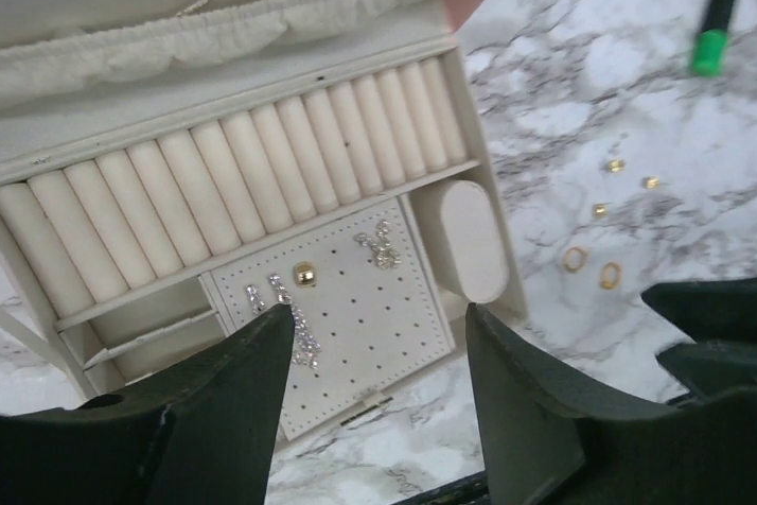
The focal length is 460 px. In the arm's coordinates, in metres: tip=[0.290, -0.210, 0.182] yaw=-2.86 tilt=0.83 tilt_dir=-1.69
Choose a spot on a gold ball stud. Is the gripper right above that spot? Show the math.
Gold ball stud: at (305, 272)
Going straight down, the gripper lands at: (315, 272)
Offset right in the picture ≈ -0.005 m
Offset up in the picture ≈ 0.000 m
Picture right, in the arm's axes = (cos(yaw), sin(yaw)) = (cos(-2.86), sin(-2.86)) = (-0.961, -0.278)
Picture up, in the arm's axes = (-sin(yaw), cos(yaw)) = (0.278, -0.961)
Move = offset right · picture right + offset up · picture up = -0.005 · (-0.961, -0.278) + 0.000 · (0.278, -0.961) = (0.005, 0.001) m
Goal = tip + move = (0.290, -0.210) + (0.005, 0.001) = (0.295, -0.209) m
Distance to move = √(0.005² + 0.001²) = 0.005 m
Lined up (within 0.02 m)? 0.005 < 0.02, so yes
